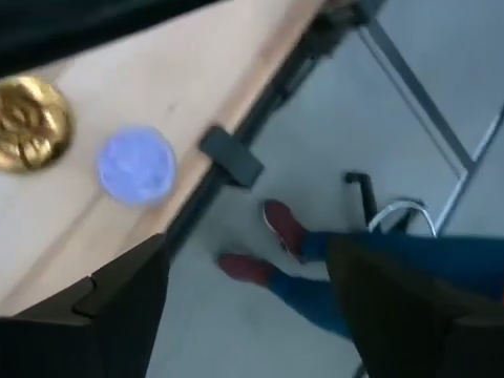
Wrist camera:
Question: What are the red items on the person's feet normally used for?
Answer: Covering and protecting the feet

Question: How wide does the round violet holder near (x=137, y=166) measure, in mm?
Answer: Roughly 50 mm.

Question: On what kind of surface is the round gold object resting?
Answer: A light wooden tabletop

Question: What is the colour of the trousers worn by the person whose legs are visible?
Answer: Blue

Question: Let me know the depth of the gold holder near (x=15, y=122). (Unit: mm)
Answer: Roughly 211 mm.

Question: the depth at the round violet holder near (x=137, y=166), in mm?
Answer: Roughly 221 mm.

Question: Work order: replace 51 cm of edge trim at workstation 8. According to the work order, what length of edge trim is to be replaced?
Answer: 51 cm

